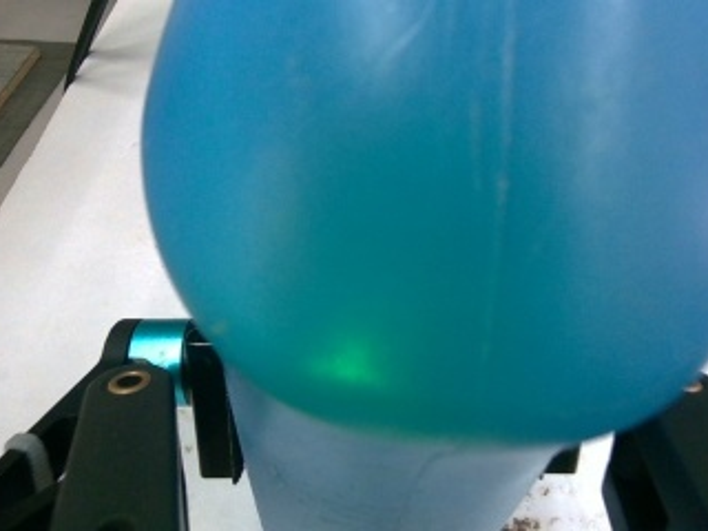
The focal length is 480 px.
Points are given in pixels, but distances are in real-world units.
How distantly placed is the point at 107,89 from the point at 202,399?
297 millimetres

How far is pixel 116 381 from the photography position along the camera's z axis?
72mm

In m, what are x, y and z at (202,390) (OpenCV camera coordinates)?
(-0.028, 0.023, 0.086)

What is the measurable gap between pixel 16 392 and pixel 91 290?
2.04 inches

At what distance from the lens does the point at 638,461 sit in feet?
0.231

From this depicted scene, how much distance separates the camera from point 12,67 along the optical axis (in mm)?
1407

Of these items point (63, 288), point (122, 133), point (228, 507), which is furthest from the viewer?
point (122, 133)

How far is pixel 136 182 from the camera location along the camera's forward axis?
0.842 feet

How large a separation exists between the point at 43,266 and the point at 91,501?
0.208m

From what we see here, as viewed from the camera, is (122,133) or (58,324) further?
(122,133)

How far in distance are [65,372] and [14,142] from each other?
1.362 m

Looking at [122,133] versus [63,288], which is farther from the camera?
[122,133]

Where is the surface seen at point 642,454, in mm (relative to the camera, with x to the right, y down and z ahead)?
(39, 26, 68)

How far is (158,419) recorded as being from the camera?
6.4cm

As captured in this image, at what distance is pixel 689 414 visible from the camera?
7.0cm

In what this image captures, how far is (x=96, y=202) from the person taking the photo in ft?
0.808

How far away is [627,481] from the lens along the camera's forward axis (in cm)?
7.2

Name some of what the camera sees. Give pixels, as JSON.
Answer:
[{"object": "bottle", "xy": [450, 211]}]
